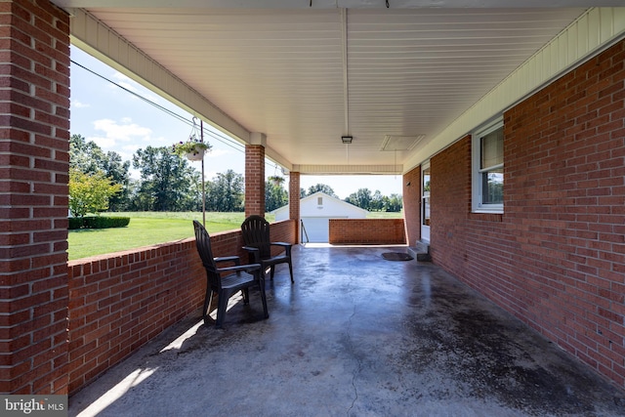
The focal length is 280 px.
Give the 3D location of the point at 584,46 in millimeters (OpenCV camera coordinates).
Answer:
(2151, -1282, 2197)

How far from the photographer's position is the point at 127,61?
2.56m

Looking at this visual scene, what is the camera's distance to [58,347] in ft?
5.39

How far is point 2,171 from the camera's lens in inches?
56.9

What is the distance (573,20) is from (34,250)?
4.10 meters

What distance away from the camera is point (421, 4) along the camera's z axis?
1.64 metres

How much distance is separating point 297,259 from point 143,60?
5.24m

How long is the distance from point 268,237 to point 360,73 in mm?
3110

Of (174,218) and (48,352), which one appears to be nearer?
(48,352)

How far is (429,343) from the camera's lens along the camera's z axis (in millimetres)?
2592

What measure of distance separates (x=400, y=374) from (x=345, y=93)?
3203 mm

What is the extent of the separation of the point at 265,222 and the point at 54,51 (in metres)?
3.59

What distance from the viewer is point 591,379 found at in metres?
2.06

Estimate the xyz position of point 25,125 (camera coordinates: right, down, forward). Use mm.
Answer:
(-1575, -456, 1526)

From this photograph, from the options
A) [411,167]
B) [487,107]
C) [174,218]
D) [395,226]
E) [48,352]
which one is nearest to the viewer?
[48,352]

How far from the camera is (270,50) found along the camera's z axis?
8.76ft

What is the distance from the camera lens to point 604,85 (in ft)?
6.98

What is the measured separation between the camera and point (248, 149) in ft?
18.8

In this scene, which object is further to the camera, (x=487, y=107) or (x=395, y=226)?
(x=395, y=226)

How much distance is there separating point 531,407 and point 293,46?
331 centimetres

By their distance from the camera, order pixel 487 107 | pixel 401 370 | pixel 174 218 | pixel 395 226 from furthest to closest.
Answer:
1. pixel 174 218
2. pixel 395 226
3. pixel 487 107
4. pixel 401 370

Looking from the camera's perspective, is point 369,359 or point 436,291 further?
point 436,291

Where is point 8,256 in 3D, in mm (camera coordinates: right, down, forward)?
(-1571, 247, 1435)
